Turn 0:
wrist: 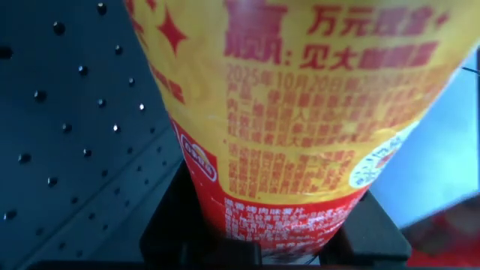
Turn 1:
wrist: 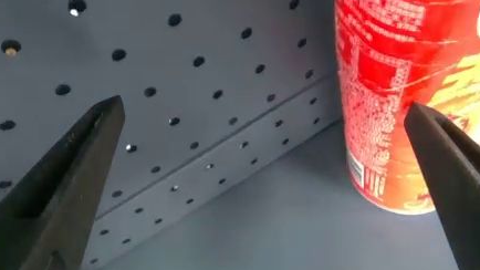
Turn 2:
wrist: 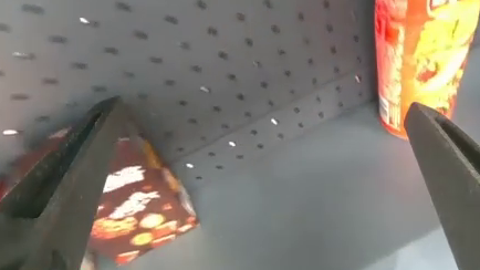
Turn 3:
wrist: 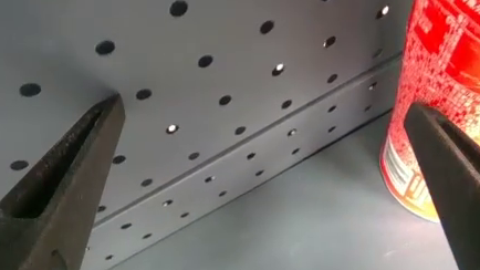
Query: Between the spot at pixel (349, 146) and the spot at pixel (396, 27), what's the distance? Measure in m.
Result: ~0.083 m
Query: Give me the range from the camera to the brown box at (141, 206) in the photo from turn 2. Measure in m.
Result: ~0.303 m
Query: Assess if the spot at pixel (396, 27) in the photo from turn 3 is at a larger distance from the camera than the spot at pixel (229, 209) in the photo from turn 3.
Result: no
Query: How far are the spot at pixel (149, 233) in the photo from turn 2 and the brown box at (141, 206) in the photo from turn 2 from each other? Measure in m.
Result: ~0.041 m
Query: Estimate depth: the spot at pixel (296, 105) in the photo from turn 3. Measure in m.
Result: ~0.176 m
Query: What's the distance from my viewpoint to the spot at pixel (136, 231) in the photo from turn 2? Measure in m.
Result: ~0.321 m
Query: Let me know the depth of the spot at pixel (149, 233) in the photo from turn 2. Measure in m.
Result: ~0.331 m
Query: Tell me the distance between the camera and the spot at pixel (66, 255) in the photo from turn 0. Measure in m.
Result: ~0.182 m
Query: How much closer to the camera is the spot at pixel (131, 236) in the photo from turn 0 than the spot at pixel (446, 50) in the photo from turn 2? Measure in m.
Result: 0.040 m
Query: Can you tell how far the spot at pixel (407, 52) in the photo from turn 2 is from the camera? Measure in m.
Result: ~0.269 m
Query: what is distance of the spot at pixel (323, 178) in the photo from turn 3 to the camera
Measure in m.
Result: ~0.219 m
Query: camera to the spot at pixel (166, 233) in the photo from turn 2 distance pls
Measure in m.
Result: ~0.342 m
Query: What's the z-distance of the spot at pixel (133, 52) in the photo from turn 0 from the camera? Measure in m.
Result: ~0.158 m
